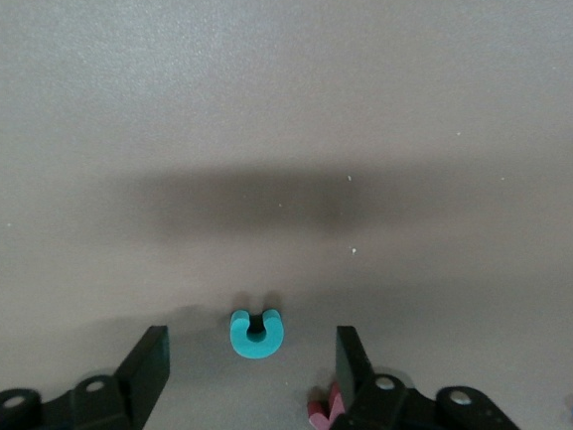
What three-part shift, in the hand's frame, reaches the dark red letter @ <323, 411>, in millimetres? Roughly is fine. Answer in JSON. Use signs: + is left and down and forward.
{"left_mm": -34, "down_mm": 50, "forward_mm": 27}
